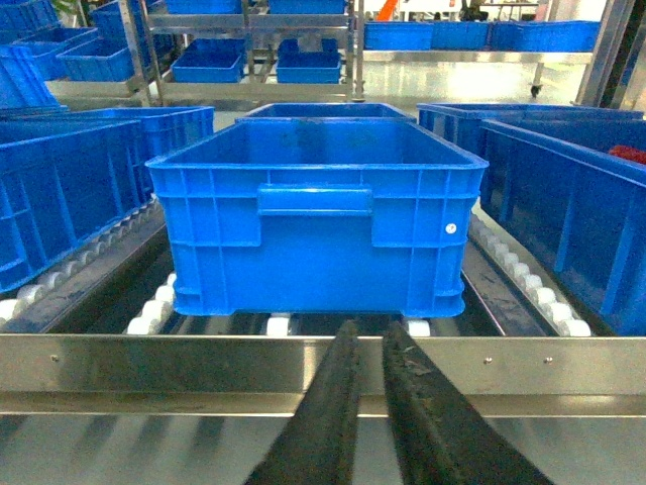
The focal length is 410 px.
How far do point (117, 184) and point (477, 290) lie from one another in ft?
2.058

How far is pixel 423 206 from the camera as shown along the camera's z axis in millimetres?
377

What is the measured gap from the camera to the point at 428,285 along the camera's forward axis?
0.414 metres

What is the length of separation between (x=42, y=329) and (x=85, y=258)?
212mm

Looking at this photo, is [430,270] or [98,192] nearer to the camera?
[430,270]

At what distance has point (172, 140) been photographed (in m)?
0.884

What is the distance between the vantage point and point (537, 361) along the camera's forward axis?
0.384 m

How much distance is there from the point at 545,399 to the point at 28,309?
537 mm

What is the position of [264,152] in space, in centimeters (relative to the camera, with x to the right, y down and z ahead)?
(-12.5, -19.5, 76.9)

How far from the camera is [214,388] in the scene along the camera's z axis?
40.3cm

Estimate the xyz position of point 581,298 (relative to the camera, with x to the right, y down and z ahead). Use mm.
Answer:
(291, 51, 465)

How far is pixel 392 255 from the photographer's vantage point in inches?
15.74

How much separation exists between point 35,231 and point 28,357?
197 mm

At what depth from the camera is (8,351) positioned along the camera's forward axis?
1.248 ft

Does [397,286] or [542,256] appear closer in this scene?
[397,286]

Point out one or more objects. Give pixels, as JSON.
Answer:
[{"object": "shelf rail", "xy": [152, 365]}]

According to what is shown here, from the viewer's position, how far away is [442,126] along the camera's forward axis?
0.920 m

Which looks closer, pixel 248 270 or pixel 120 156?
pixel 248 270
